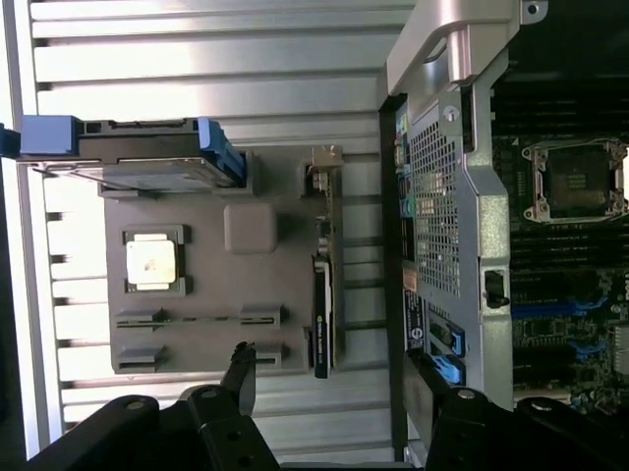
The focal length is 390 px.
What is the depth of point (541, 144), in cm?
34.9
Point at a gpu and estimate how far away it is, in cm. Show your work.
Location: (323, 294)
Edge pixels: (322, 255), (322, 378)
Size in the image = 378 - 255 = 123 px
True size ≈ 9.3 cm
Distance = focal length × true size / size in the image = 390 × 9.3 / 123 = 29.5 cm
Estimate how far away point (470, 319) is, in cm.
21.3
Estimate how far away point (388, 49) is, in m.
0.36
